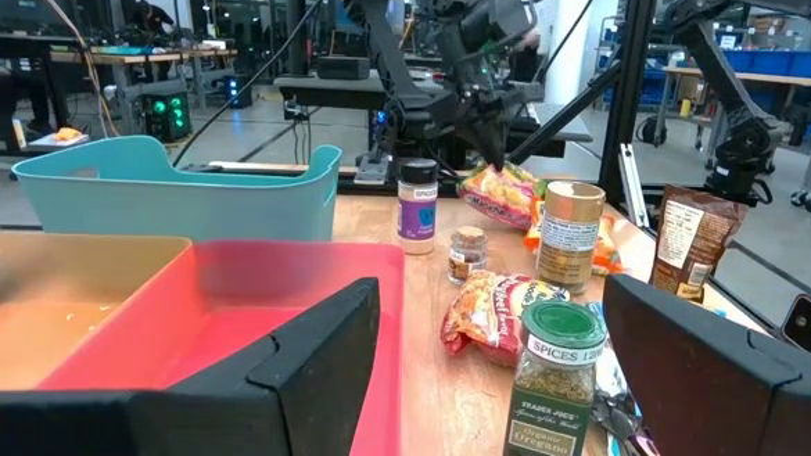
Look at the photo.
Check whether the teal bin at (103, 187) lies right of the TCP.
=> No
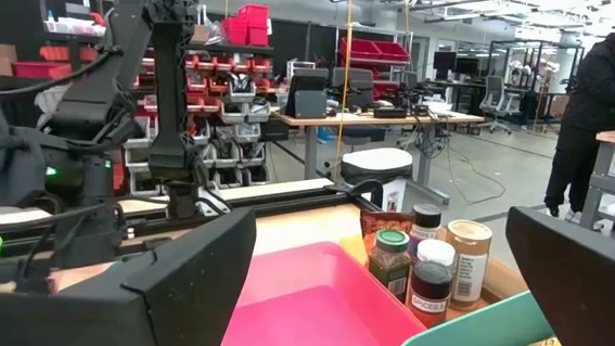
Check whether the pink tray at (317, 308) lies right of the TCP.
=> No
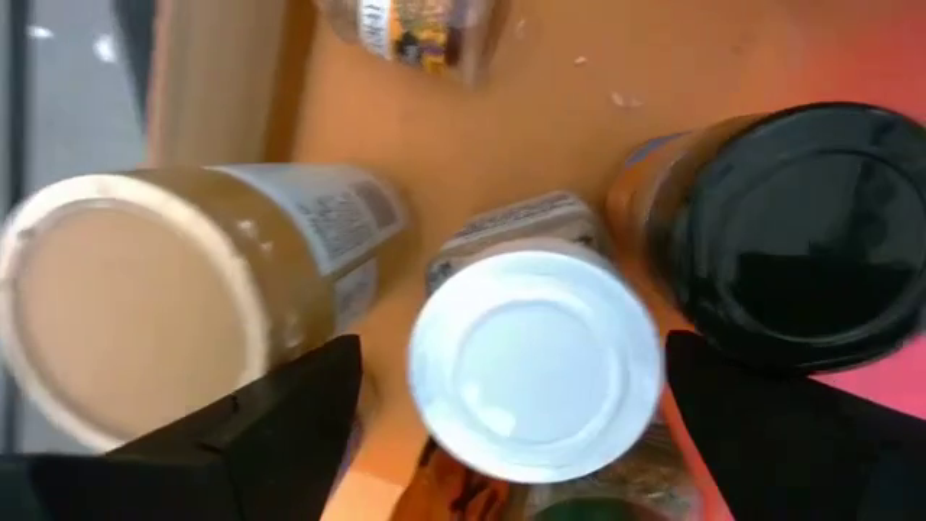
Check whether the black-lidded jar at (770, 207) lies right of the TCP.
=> Yes
